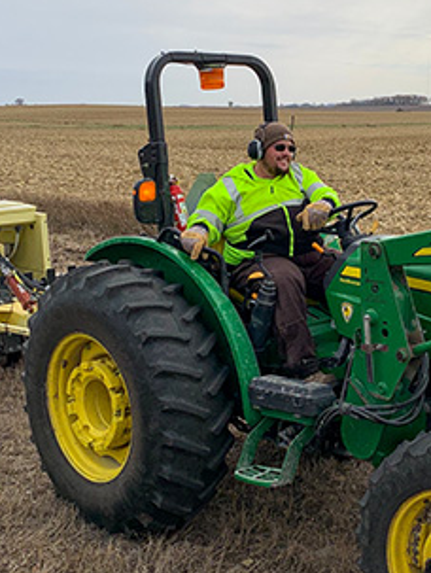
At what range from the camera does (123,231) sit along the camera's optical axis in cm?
1175

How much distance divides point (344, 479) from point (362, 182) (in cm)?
1607

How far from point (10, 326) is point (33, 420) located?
1587mm

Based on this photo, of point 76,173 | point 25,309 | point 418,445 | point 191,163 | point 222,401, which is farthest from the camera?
point 191,163

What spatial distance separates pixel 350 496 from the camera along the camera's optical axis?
14.3 ft

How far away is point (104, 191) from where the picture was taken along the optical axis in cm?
1770

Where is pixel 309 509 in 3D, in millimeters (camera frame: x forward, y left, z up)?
(4221, -416, -990)

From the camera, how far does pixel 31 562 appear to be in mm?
3741

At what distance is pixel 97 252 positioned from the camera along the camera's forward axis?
4388 mm

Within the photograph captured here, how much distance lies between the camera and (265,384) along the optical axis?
3630mm

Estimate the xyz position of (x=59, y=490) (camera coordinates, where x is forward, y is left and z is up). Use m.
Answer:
(4.27, 0.69, -0.90)

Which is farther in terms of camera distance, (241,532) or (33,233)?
(33,233)

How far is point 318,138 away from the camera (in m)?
45.2

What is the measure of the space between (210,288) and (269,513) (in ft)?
3.52

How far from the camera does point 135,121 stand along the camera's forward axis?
6605 cm

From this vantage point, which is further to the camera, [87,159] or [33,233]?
[87,159]

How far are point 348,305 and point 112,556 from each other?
1342 millimetres

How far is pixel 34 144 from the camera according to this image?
35.9m

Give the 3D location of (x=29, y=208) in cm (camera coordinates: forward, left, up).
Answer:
(678, 130, 54)

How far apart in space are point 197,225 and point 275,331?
0.54 m

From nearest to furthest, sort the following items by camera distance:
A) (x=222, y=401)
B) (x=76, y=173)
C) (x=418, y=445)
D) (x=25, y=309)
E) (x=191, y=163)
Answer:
1. (x=418, y=445)
2. (x=222, y=401)
3. (x=25, y=309)
4. (x=76, y=173)
5. (x=191, y=163)

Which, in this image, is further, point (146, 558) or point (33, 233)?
point (33, 233)

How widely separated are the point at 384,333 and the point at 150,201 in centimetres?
147
